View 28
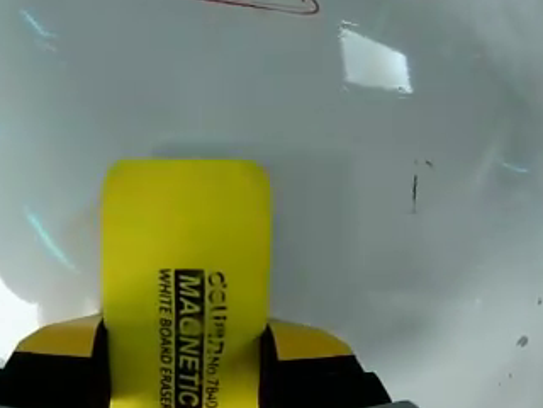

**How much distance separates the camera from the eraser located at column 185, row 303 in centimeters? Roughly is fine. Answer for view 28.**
About 10 centimeters

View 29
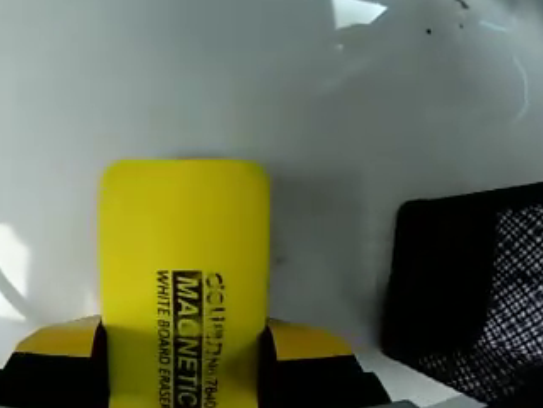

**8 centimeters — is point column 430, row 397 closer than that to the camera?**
No

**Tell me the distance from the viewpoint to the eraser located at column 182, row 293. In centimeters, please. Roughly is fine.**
About 10 centimeters

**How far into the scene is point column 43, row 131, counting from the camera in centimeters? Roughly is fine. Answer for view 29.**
About 11 centimeters

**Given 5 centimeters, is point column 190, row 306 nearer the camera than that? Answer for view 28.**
No

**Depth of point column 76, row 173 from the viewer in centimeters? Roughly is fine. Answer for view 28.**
About 11 centimeters

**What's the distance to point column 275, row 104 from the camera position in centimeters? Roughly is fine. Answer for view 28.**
About 14 centimeters

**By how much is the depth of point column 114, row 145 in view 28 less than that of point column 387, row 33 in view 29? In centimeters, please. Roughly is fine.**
5 centimeters

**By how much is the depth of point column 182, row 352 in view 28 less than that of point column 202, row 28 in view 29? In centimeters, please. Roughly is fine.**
4 centimeters

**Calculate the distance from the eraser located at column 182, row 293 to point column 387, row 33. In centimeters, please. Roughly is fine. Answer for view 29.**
About 16 centimeters

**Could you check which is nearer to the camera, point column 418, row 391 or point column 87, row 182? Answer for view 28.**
Point column 87, row 182

